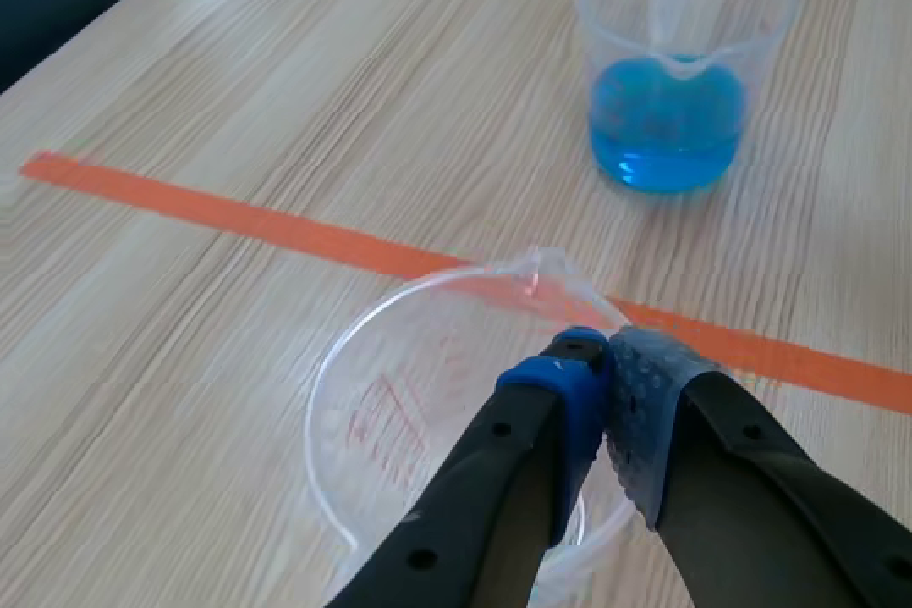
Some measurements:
open gripper how much for the blue solution?
Options: 7.2 centimetres | 4.1 centimetres
7.2 centimetres

